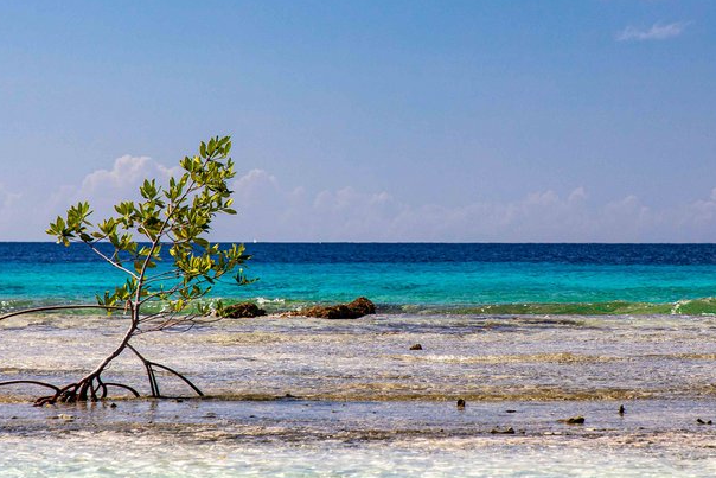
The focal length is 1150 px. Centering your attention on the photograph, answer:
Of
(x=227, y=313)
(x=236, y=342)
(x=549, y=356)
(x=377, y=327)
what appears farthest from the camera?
(x=377, y=327)

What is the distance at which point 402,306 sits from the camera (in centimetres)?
3924

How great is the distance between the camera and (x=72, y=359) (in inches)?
793

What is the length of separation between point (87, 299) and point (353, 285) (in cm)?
1353

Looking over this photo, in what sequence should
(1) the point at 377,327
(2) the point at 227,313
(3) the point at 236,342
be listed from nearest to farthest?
(2) the point at 227,313, (3) the point at 236,342, (1) the point at 377,327

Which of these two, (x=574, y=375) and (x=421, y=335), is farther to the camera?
(x=421, y=335)

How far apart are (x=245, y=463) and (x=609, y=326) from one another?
21.0 m

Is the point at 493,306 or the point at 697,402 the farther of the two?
the point at 493,306

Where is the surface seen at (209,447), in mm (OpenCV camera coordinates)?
(-1379, 1940, 10803)

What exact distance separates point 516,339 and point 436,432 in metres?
13.6

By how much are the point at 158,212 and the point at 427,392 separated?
14.5 feet

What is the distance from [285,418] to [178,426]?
4.09ft

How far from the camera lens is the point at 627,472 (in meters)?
9.40

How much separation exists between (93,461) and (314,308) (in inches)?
948

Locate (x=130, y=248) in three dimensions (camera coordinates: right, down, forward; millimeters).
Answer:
(-2529, 105, 12931)

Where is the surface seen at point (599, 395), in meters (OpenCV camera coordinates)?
(3.15, 2.04, 14.95)

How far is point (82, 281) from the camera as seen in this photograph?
68197mm

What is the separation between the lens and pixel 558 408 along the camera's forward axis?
13647 mm

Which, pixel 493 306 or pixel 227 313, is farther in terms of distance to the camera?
pixel 493 306

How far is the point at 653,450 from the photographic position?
1050 cm

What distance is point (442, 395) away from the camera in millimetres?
14833

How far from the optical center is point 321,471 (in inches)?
377

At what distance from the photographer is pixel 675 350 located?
22.3 metres
